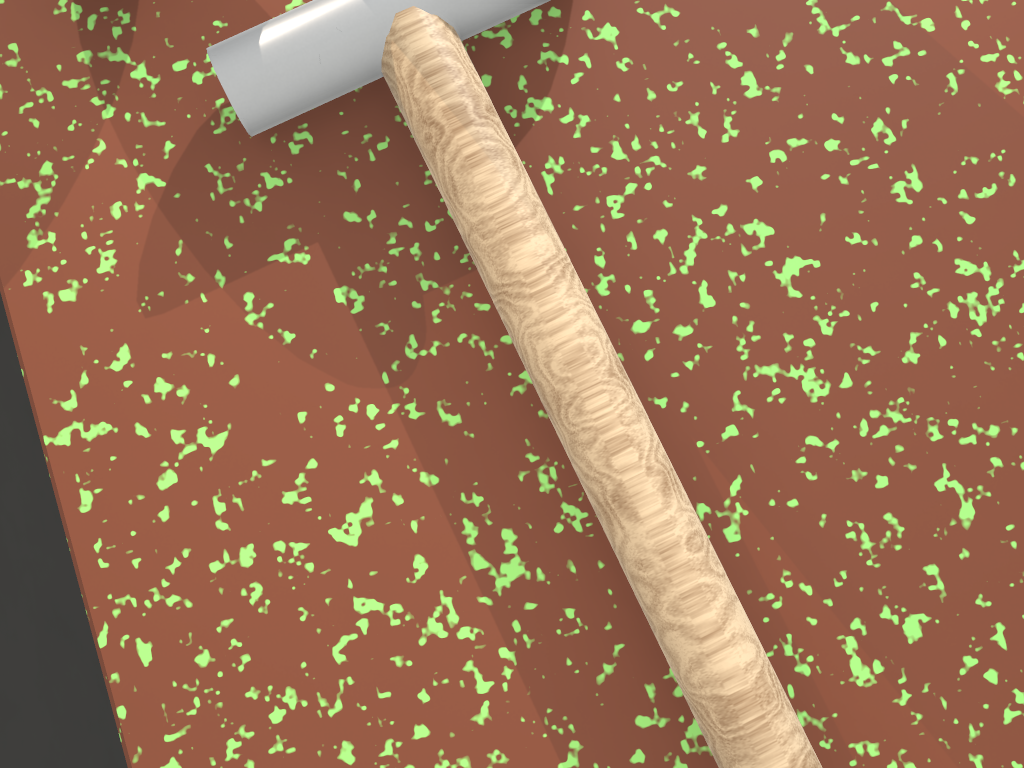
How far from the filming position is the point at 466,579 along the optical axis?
0.962ft

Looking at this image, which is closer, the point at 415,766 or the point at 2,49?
the point at 415,766

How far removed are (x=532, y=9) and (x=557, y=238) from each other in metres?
0.080

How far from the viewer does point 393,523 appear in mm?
295

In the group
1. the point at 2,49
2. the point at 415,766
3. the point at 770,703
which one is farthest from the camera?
the point at 2,49

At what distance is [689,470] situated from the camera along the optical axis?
0.973 feet

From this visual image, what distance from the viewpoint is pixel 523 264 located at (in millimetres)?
278

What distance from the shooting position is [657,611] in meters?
0.271

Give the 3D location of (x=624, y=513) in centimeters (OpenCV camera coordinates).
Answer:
(3.0, 3.4, 27.2)

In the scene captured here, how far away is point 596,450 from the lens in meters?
0.273

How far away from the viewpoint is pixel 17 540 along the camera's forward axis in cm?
95.4

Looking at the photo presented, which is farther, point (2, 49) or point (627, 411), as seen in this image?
point (2, 49)

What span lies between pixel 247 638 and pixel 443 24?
0.600ft

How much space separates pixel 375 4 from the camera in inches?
11.29

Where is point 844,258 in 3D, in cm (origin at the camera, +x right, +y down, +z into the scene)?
(9.9, -3.7, 30.4)

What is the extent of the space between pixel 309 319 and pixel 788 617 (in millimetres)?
163

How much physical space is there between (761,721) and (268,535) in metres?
0.144

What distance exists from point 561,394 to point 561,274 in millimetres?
33

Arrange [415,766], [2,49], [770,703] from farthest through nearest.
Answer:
[2,49], [415,766], [770,703]

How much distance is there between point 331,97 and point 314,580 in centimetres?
14.0

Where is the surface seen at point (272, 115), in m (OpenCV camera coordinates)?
(-0.069, -0.077, 0.294)

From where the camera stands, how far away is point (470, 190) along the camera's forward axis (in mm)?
282
